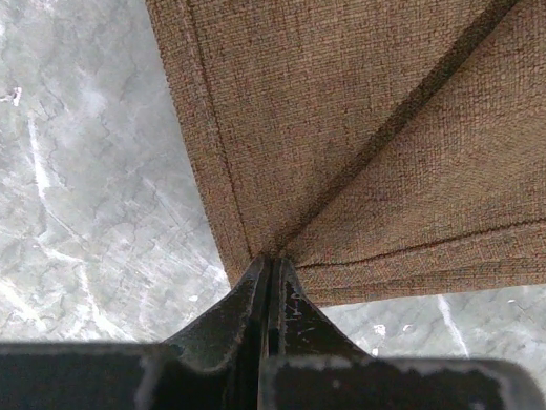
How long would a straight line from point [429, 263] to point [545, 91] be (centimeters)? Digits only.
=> 6.1
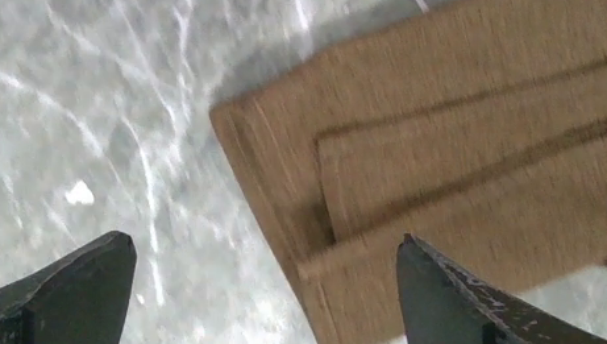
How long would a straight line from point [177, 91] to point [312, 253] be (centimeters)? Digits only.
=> 10.0
